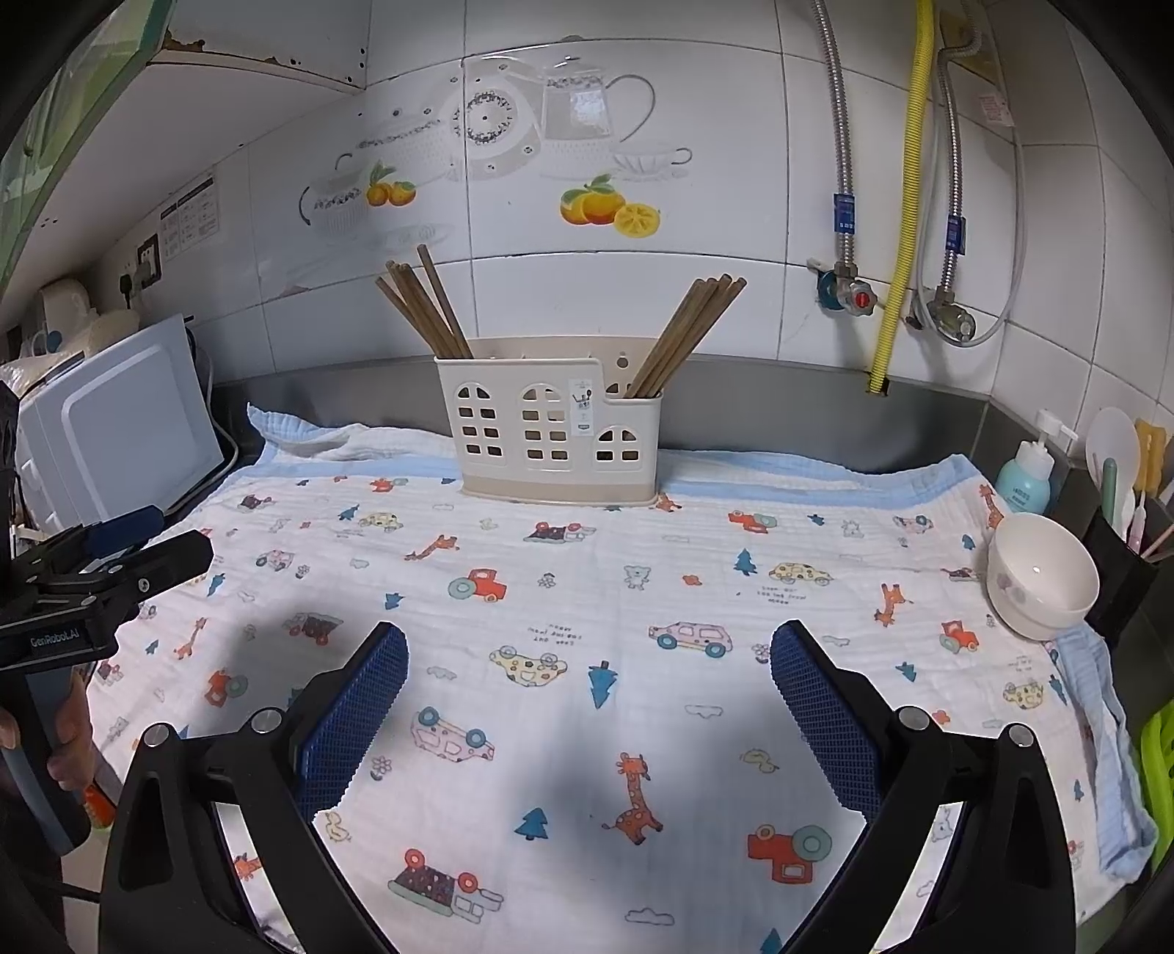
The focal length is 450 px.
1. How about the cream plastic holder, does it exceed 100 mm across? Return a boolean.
True
